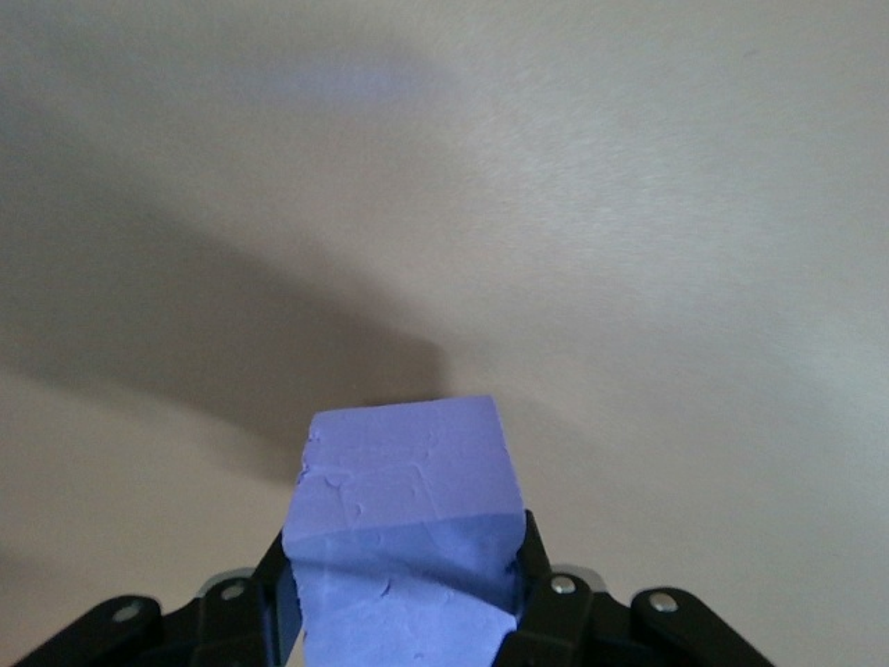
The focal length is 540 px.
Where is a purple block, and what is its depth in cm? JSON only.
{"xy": [406, 524], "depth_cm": 12.5}
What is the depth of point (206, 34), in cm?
15.8
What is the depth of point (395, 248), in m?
0.187
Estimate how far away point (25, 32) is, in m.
0.154
